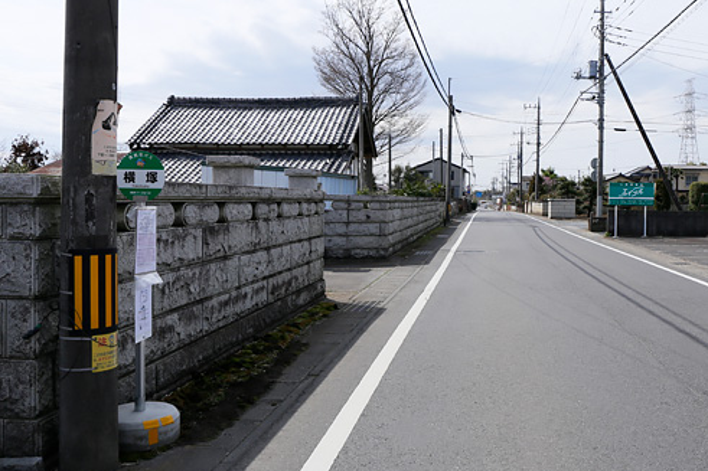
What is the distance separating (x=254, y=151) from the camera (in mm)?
25656

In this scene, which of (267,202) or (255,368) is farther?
(267,202)

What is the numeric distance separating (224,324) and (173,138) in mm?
20824

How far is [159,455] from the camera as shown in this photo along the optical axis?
4.34 m

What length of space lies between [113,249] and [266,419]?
5.99 ft

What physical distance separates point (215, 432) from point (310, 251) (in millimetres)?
5460

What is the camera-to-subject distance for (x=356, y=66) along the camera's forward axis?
135 ft

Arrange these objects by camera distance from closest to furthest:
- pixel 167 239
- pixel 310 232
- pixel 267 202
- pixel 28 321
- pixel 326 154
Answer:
pixel 28 321 → pixel 167 239 → pixel 267 202 → pixel 310 232 → pixel 326 154

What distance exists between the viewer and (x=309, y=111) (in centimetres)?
2819

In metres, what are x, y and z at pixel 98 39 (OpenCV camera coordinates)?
(-1.51, -1.16, 4.01)

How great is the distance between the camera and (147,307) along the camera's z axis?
445 centimetres

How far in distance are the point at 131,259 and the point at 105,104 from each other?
1227 millimetres

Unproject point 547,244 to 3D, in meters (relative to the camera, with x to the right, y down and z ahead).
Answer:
(6.72, 0.30, 23.75)

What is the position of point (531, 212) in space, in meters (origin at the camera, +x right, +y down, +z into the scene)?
(19.84, -2.59, 76.35)

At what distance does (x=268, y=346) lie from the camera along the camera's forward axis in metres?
7.21

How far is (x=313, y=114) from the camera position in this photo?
2789 centimetres

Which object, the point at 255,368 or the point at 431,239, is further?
the point at 431,239

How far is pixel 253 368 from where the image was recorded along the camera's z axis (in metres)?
6.41

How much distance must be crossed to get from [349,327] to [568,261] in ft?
33.6

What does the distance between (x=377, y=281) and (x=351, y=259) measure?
4088 mm

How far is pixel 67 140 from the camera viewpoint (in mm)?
3932

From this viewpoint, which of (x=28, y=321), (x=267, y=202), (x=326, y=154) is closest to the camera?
(x=28, y=321)

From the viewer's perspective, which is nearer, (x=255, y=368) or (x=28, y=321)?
(x=28, y=321)
